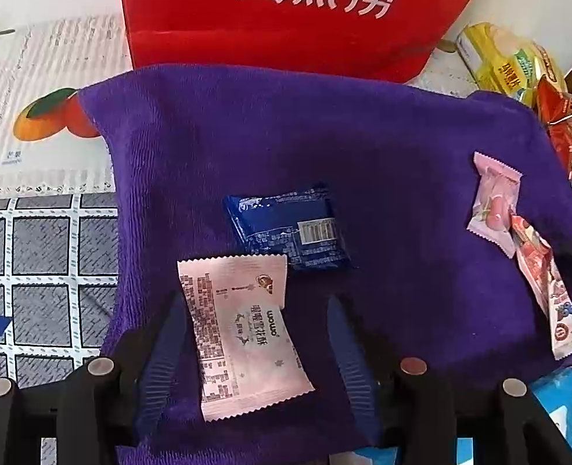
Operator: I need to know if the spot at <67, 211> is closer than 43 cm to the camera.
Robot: Yes
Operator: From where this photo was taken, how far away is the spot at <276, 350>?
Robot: ~16.1 cm
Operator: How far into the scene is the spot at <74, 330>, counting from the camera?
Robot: ~15.8 cm
